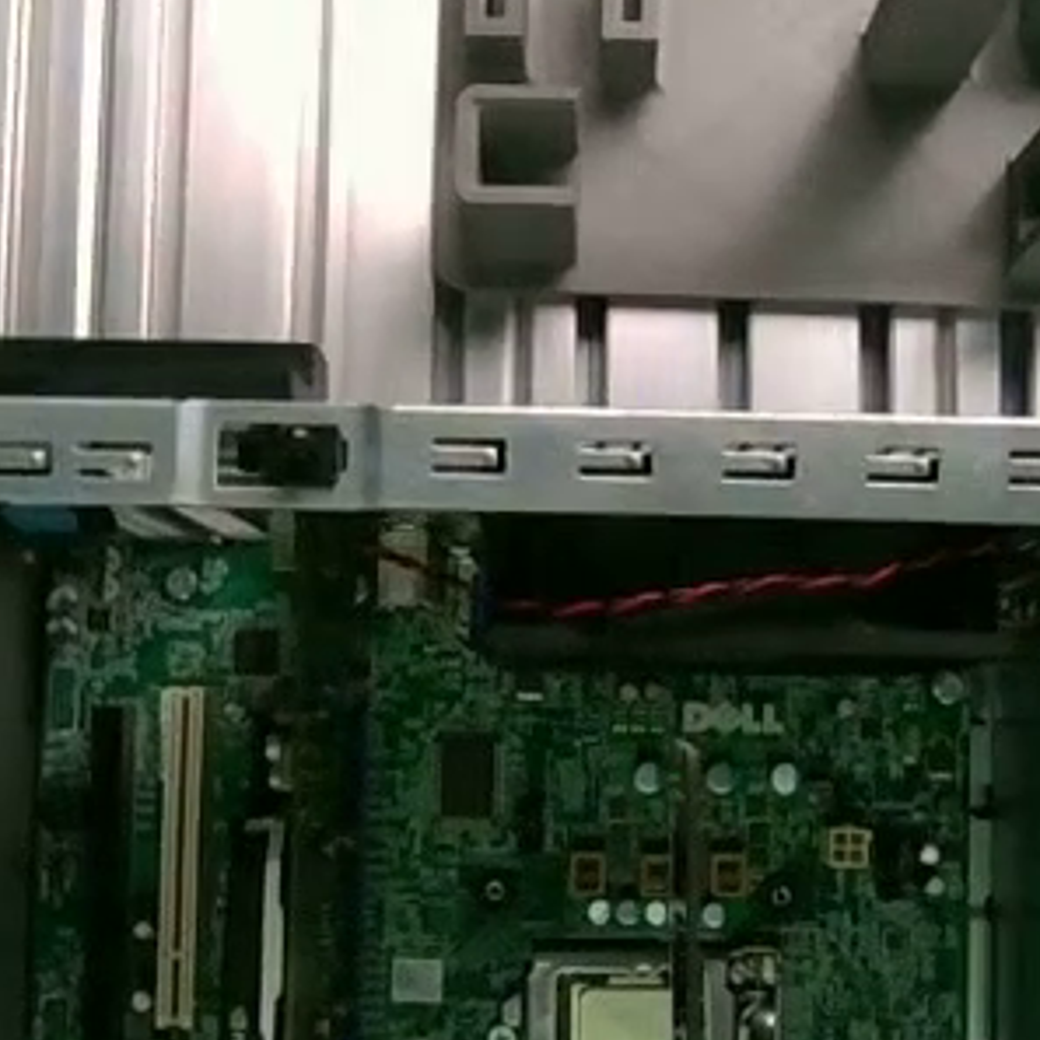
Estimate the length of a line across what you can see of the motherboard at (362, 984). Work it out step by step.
Actual span ≈ 24.5 cm
Edge pixels: (31, 982), (966, 989)
Span in pixels = √((966 - 31)² + (989 - 982)²) = 935 px
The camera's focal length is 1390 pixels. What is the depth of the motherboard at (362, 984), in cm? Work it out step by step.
Depth = focal length · actual span / span in pixels = 1390 · 24.5 / 935 = 36.4 cm
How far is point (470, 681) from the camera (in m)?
0.367
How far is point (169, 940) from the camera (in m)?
0.346
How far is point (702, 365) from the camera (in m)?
0.385
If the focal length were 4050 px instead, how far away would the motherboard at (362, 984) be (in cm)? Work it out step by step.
Depth = focal length · actual span / span in pixels = 4050 · 24.5 / 935 = 106.1 cm
